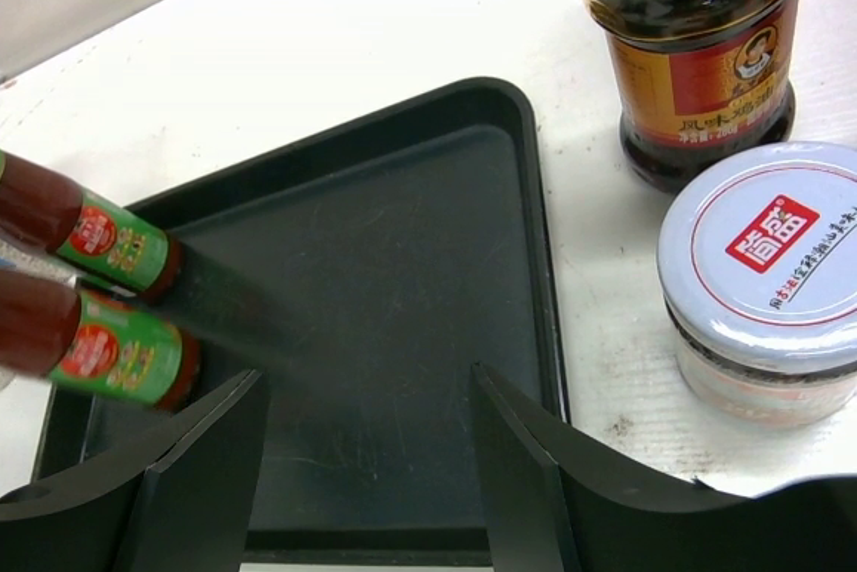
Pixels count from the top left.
For alignment with the black tray @ <381, 242>, what lateral step should the arm take? Reply in plain English.
Approximately 0.3 centimetres to the right.
How far off is the pale lid @ <757, 257> from the hand's fingertips? Reply in plain English.
Approximately 10.5 centimetres.
What is the forward (approach-axis) distance from the jaw tips to the black tray @ <381, 242>? Reply in plain English.
The black tray @ <381, 242>: 16.0 centimetres.
